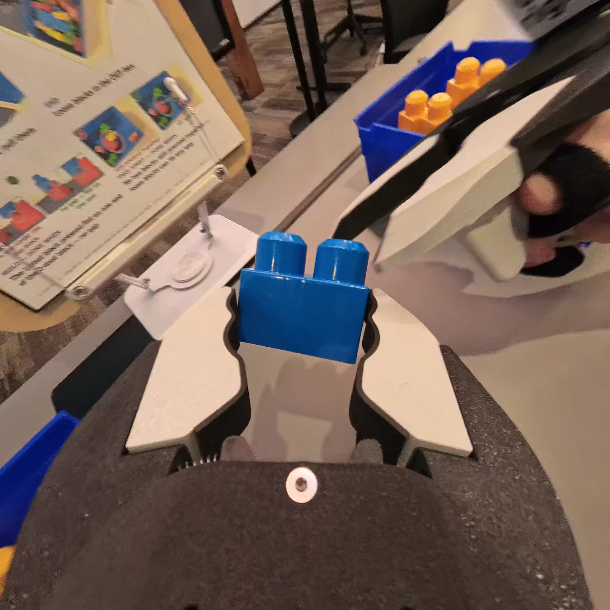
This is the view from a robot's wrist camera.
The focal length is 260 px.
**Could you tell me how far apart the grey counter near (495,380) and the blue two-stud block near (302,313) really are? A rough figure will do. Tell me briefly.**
Best guess: 9 inches.

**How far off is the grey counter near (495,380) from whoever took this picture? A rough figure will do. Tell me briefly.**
Estimated at 10 inches.

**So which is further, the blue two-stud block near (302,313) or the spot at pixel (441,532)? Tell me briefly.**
It would be the blue two-stud block near (302,313).

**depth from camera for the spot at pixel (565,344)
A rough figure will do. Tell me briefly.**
Around 10 inches.

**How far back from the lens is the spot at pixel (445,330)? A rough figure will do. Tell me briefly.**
Close to 11 inches.

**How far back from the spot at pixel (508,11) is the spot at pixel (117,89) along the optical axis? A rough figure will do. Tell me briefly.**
It's 4 inches deeper.

